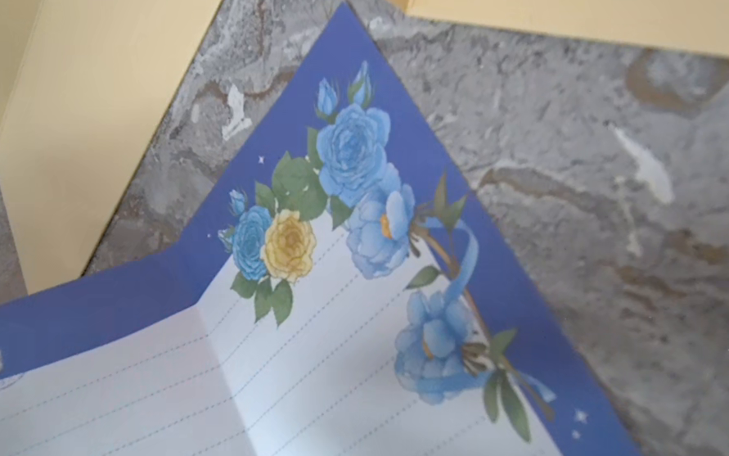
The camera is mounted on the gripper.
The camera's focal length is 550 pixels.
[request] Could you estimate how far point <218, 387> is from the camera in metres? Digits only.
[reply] 0.151
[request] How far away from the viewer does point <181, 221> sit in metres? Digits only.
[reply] 0.170
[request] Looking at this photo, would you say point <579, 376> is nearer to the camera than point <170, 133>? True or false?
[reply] true
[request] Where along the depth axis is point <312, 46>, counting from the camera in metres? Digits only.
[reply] 0.138
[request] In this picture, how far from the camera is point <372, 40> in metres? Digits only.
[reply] 0.126
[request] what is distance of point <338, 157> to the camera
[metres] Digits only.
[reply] 0.130
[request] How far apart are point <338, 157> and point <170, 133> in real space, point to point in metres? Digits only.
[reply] 0.074
